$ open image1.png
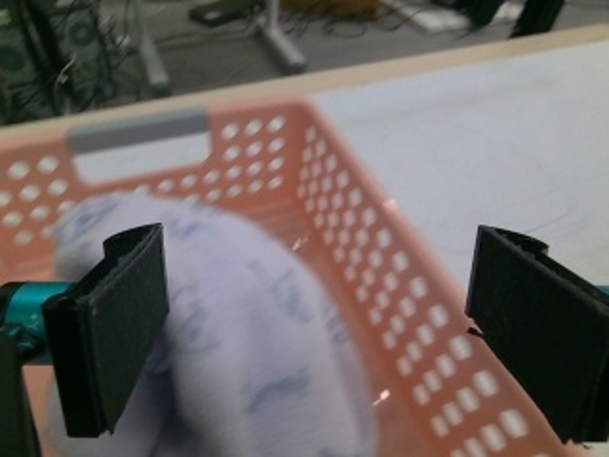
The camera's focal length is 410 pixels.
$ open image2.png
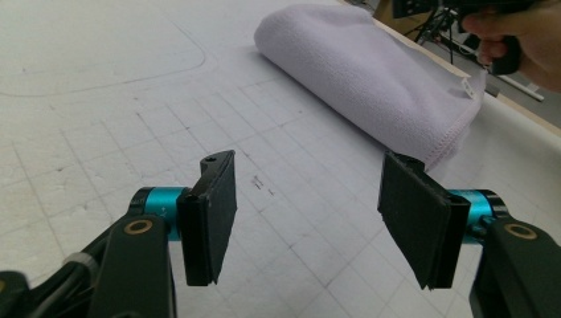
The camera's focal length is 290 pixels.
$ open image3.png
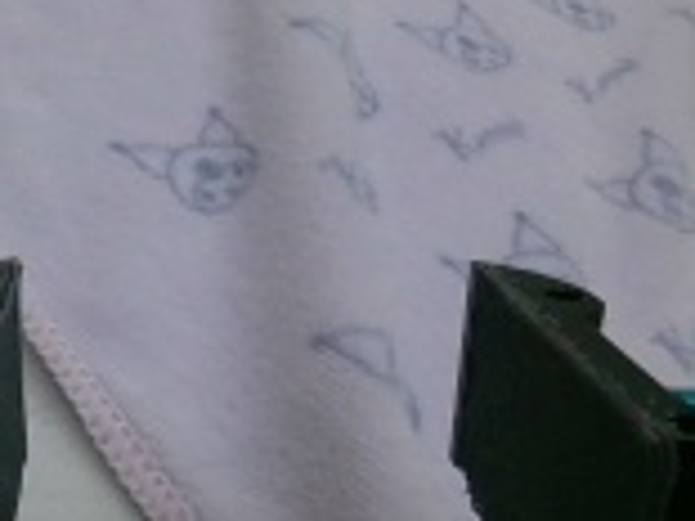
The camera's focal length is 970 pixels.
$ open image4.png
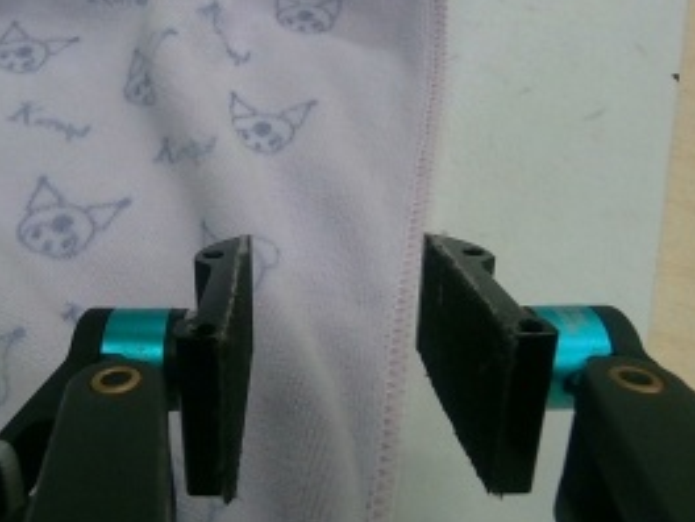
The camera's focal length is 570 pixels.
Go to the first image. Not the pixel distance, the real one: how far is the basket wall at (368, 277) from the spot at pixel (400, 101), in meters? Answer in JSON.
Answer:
{"estimate_m": 0.261}
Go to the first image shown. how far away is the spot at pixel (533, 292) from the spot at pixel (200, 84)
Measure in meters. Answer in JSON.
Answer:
{"estimate_m": 1.746}
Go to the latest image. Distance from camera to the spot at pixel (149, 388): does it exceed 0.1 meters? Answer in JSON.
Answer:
{"estimate": false}
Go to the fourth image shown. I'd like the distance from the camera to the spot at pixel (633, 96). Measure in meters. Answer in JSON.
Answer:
{"estimate_m": 0.200}
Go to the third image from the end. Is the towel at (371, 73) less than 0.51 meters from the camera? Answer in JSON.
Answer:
{"estimate": true}
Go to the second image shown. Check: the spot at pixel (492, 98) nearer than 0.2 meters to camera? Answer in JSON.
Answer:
{"estimate": false}
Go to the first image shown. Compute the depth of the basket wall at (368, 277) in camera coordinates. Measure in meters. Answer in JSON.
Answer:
{"estimate_m": 0.228}
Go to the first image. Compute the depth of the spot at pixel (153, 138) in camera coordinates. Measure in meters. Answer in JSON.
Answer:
{"estimate_m": 0.243}
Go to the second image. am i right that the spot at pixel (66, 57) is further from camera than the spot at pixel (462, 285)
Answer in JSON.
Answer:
{"estimate": true}
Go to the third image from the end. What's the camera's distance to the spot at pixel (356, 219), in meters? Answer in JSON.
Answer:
{"estimate_m": 0.163}
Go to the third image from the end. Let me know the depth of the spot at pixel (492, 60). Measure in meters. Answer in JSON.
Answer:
{"estimate_m": 0.316}
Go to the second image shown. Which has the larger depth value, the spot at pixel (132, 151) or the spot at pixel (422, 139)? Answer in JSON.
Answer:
{"estimate": "spot at pixel (422, 139)"}
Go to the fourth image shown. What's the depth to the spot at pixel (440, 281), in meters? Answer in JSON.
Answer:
{"estimate_m": 0.093}
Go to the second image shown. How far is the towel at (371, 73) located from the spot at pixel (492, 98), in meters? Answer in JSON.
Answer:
{"estimate_m": 0.278}
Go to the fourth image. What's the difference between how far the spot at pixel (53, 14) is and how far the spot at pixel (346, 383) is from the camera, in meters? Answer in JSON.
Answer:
{"estimate_m": 0.071}
